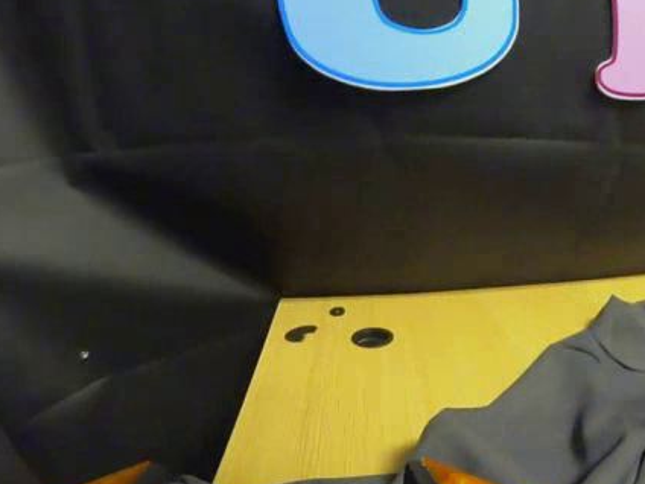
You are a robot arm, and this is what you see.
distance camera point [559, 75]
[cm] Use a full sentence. As far as I can tell, point [559, 75] is 52.7 cm from the camera.
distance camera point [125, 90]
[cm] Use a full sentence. As far as I can tell, point [125, 90] is 51.9 cm from the camera.
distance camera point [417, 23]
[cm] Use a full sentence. As far as I can tell, point [417, 23] is 49.7 cm from the camera.
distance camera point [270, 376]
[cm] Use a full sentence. As far as I can tell, point [270, 376] is 54.4 cm from the camera.
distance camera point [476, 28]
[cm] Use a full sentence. As far as I can tell, point [476, 28] is 49.7 cm from the camera.
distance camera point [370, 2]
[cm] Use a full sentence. As far as I can tell, point [370, 2] is 47.9 cm from the camera.
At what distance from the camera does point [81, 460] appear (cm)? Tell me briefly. The distance from the camera to point [81, 460] is 56.6 cm.
